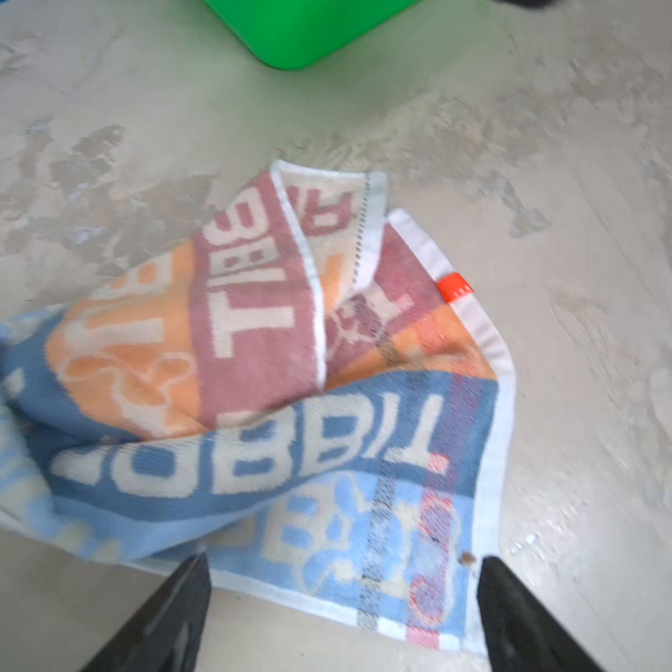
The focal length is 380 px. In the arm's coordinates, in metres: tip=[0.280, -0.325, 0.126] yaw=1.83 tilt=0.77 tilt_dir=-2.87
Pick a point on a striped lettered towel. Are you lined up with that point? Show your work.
Striped lettered towel: at (261, 404)
Where the gripper would land if lowered straight down: (342, 493)
Gap right in the image ≈ -0.041 m
Gap up in the image ≈ 0.042 m
Image right, in the arm's axes = (cos(yaw), sin(yaw)) = (cos(1.83), sin(1.83)) = (-0.256, 0.967)
Image up, in the arm's axes = (-sin(yaw), cos(yaw)) = (-0.967, -0.256)
Move = gap right × image right + gap up × image up = -0.041 × (-0.256, 0.967) + 0.042 × (-0.967, -0.256) = (-0.030, -0.050) m
New position = tip + move = (0.280, -0.325) + (-0.030, -0.050) = (0.250, -0.375) m
Length of the move = √((-0.030)² + (-0.050)²) = 0.058 m
Lined up (within 0.02 m)? 0.058 ≥ 0.02, so no
